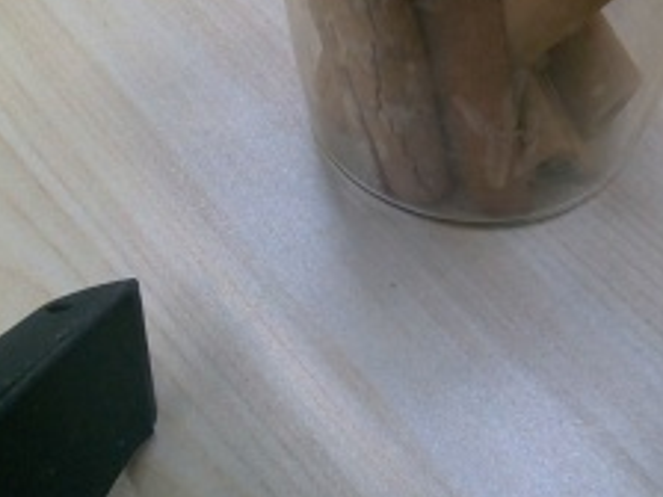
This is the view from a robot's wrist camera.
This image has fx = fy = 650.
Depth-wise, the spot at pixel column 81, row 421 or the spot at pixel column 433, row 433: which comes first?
the spot at pixel column 81, row 421

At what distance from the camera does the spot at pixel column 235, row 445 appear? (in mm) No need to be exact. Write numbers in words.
ninety-six millimetres

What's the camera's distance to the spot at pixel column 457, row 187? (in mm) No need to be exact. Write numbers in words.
one hundred one millimetres

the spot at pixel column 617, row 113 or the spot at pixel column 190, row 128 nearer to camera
the spot at pixel column 617, row 113

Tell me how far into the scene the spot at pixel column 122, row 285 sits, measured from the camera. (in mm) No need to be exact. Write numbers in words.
eighty millimetres

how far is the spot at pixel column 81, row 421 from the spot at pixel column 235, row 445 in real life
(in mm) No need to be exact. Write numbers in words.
thirty millimetres

